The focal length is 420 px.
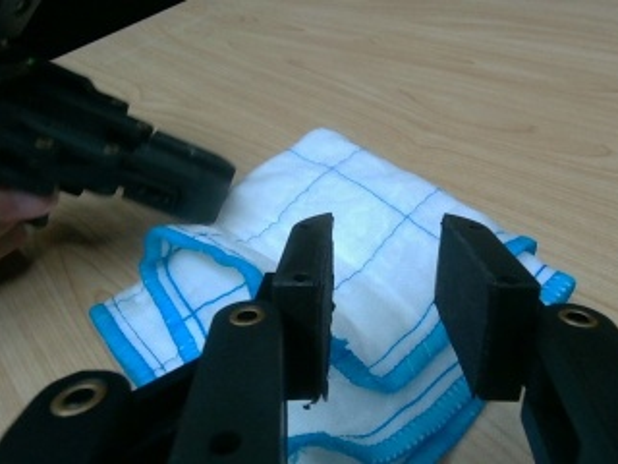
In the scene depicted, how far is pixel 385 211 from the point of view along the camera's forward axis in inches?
7.56

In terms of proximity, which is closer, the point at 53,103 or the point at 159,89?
the point at 53,103

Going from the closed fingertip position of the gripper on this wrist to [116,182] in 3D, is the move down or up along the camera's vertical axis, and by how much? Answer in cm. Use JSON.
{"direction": "up", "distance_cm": 2.7}

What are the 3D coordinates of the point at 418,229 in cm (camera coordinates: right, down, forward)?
(4.8, -0.1, 18.2)

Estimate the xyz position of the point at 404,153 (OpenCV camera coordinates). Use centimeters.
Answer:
(5.6, -4.6, 24.1)

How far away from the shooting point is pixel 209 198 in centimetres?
19.4

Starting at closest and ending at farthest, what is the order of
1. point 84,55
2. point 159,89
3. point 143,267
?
point 143,267 < point 159,89 < point 84,55

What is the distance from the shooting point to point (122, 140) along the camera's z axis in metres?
0.194

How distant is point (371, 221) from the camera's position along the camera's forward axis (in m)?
0.190

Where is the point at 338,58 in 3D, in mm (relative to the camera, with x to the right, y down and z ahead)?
(25, -143, 346)

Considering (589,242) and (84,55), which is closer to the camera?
(589,242)

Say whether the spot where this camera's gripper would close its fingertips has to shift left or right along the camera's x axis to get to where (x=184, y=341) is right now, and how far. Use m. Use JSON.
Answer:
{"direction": "left", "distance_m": 0.068}

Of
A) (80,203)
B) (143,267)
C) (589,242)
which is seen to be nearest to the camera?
(589,242)

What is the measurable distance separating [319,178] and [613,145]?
0.518ft

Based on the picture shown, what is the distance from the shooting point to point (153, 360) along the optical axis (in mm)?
173

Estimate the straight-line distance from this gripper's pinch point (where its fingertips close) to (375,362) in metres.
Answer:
0.053

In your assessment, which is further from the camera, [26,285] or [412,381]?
[26,285]

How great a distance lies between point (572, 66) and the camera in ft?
0.885

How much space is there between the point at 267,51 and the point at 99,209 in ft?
0.703

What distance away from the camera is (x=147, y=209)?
0.254 m

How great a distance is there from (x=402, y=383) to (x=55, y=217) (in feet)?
0.763

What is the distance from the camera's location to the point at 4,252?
223mm

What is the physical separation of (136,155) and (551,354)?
6.71 inches

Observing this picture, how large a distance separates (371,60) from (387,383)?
27.0cm

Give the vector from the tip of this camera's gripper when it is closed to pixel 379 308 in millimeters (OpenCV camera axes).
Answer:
(9, 23, 50)

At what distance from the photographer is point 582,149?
8.36 inches

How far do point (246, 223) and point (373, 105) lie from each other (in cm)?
13.5
